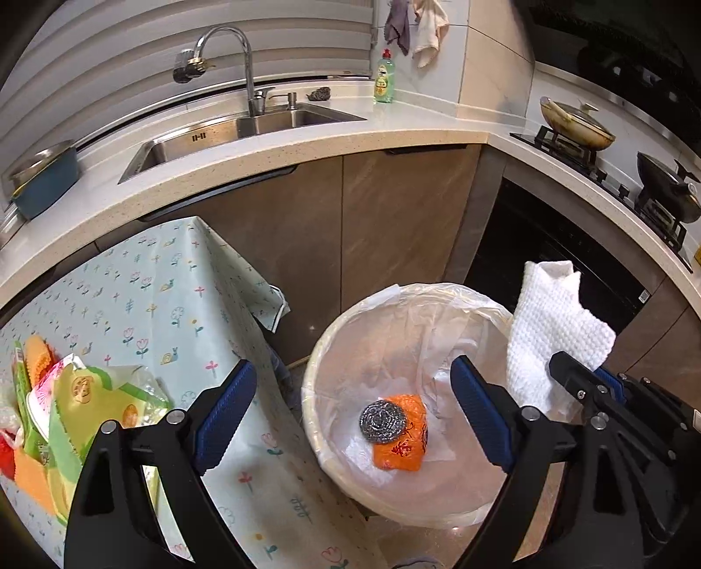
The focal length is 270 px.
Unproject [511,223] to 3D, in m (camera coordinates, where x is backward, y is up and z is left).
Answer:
(-0.743, 0.196, -0.513)

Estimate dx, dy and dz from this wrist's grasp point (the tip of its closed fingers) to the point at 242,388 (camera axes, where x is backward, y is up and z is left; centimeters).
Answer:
(3.2, -0.8, 4.4)

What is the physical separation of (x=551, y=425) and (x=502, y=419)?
18 mm

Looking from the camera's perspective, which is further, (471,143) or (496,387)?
(471,143)

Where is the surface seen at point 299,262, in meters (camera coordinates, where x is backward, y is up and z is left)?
(-0.624, 0.050, 0.120)

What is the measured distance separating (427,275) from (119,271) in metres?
0.984

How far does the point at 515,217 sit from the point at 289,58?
3.241ft

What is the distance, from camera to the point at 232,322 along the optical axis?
26.8cm

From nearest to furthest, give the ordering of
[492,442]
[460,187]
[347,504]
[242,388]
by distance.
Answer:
[492,442] < [242,388] < [347,504] < [460,187]

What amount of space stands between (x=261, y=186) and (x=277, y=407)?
0.373m

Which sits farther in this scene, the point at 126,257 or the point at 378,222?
the point at 378,222

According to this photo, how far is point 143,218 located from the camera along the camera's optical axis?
1.106ft

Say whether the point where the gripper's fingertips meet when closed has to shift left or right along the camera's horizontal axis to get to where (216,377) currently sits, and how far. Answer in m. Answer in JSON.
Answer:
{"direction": "left", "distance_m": 0.110}

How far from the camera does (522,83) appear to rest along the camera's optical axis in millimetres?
758

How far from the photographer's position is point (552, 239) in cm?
62.7

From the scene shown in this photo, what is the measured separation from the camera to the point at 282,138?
0.436 meters

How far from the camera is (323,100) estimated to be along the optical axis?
0.818m

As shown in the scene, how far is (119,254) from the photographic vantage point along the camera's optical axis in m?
0.302

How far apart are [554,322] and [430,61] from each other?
3.209 ft

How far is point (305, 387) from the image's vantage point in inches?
8.21

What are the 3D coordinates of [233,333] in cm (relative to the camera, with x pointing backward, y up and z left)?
(-24.6, -4.9, 11.6)

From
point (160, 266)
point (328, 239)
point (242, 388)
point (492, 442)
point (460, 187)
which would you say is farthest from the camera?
point (460, 187)

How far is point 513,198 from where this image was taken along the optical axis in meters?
0.697

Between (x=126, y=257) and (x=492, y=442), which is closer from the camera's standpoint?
(x=492, y=442)

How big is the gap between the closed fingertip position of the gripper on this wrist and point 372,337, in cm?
19.0

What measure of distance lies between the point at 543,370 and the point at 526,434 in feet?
0.342

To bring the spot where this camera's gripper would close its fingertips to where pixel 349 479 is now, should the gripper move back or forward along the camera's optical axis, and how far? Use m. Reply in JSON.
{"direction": "forward", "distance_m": 0.026}
